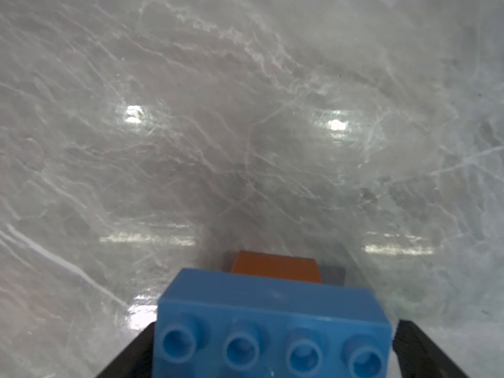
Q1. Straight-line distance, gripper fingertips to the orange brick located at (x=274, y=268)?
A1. 0.021 meters

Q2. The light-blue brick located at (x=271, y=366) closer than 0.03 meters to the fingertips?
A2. yes

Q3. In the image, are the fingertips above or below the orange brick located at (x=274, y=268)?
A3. below

